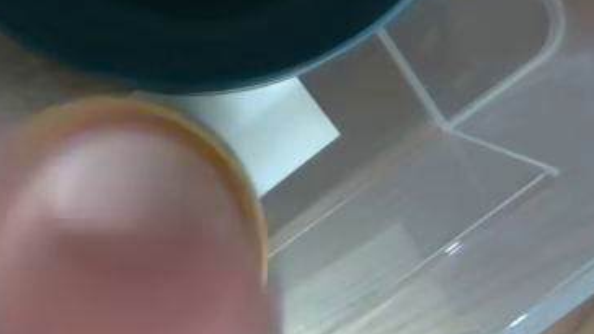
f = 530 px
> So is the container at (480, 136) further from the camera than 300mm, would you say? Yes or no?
no
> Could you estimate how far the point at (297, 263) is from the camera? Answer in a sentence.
The distance from the camera to the point at (297, 263) is 249mm.
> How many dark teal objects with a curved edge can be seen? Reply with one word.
One
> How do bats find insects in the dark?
Many bats make high-pitched calls and listen for the echoes that bounce back from insects.
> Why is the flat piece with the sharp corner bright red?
It isn't red; it's white.
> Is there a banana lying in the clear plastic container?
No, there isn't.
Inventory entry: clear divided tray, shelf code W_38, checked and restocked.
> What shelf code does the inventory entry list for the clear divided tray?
W_38
